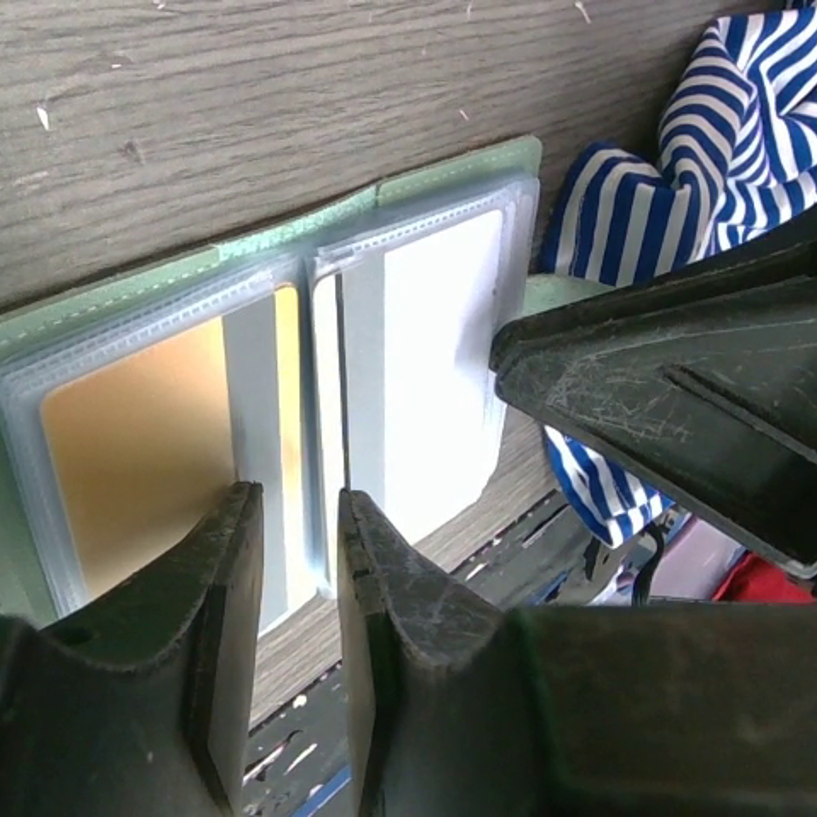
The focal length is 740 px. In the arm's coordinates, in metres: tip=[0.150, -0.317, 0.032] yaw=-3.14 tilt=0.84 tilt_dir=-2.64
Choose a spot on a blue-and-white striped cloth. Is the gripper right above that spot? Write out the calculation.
Blue-and-white striped cloth: pixel (816, 77)
Going straight down, the gripper lands at: (255, 476)
Gap right in the image ≈ 0.224 m
Gap up in the image ≈ 0.068 m
Image right, in the arm's axes = (cos(yaw), sin(yaw)) = (cos(-3.14), sin(-3.14)) = (-1.000, -0.002)
Image up, in the arm's axes = (-sin(yaw), cos(yaw)) = (0.002, -1.000)
Move = gap right · image right + gap up · image up = 0.224 · (-1.000, -0.002) + 0.068 · (0.002, -1.000) = (-0.224, -0.068) m
New position = tip + move = (0.150, -0.317) + (-0.224, -0.068) = (-0.074, -0.385) m
Length of the move = √((-0.224)² + (-0.068)²) = 0.234 m
Lined up (within 0.02 m)? 0.234 ≥ 0.02, so no
